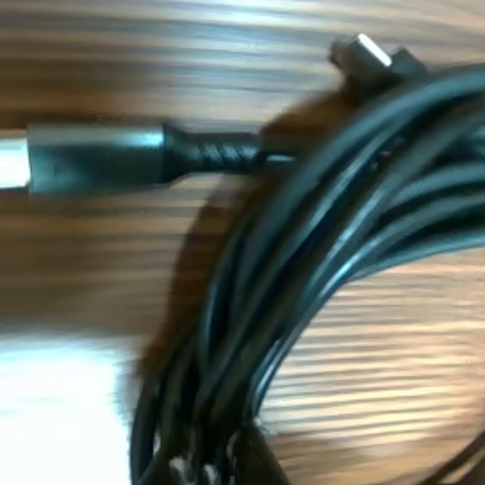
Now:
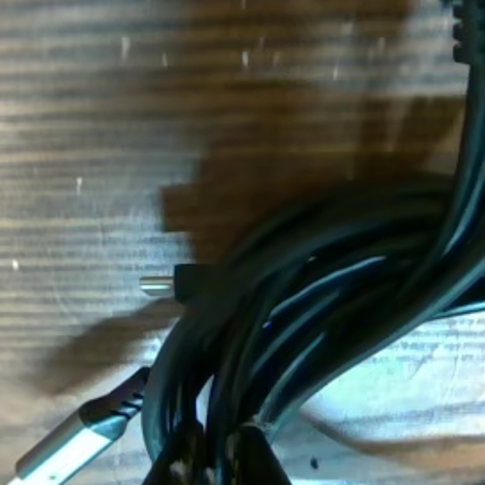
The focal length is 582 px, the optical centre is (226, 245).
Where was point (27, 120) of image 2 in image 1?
out of view
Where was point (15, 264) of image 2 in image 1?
out of view
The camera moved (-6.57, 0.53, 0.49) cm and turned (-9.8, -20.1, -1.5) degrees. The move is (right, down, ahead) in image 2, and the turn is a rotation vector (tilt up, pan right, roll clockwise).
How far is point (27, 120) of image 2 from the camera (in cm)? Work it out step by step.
Match in image 1: out of view, so can't triangulate
Depth by eye ≈ 10.5 cm
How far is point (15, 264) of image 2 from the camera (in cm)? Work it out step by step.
Match in image 1: out of view, so can't triangulate
Depth by eye ≈ 12.0 cm
